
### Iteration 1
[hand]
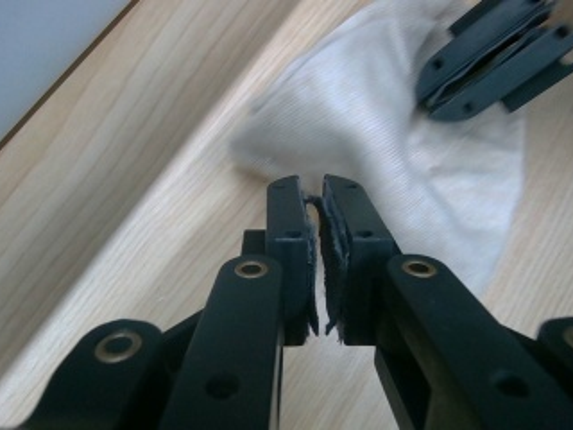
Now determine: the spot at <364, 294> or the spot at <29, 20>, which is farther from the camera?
The spot at <29, 20>.

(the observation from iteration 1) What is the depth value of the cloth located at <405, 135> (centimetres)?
10.9 cm.


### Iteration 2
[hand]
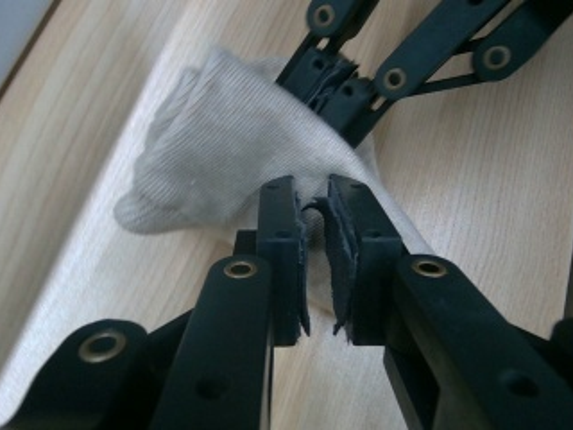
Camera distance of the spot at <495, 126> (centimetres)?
15.8 cm.

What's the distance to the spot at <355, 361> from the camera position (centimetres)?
13.1 cm.


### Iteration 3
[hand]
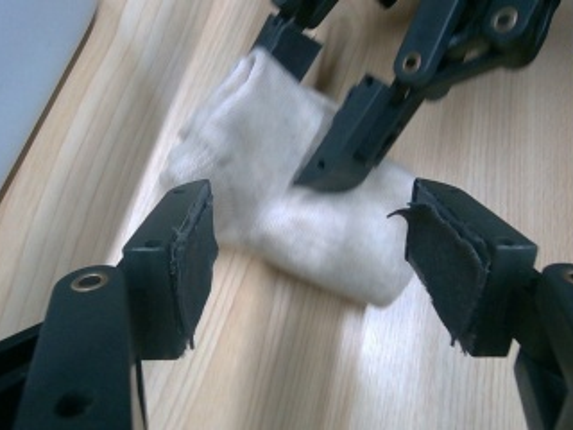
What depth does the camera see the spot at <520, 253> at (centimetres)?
6.9 cm.

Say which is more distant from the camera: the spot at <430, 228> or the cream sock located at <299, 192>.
The cream sock located at <299, 192>.

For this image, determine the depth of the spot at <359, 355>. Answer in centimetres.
13.2 cm.

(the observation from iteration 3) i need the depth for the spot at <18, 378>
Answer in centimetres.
6.3 cm.

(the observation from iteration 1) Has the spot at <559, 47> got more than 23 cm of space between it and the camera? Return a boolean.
False

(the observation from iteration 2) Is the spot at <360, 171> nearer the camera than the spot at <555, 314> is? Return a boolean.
True

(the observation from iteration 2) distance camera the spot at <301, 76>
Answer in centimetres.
10.2 cm.

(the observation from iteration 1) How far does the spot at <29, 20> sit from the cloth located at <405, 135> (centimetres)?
11.2 cm.

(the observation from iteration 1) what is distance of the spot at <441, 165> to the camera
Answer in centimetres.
11.8 cm.

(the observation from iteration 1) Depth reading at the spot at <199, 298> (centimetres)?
12.2 cm.

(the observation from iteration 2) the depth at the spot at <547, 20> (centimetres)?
8.0 cm.

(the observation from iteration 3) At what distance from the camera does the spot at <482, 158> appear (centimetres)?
16.4 cm.

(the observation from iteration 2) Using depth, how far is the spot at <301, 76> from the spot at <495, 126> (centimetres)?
9.9 cm.

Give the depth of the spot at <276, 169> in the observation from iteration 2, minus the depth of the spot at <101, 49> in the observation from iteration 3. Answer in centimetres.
-7.4 cm.

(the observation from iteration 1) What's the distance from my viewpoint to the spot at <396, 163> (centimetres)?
10.4 cm.

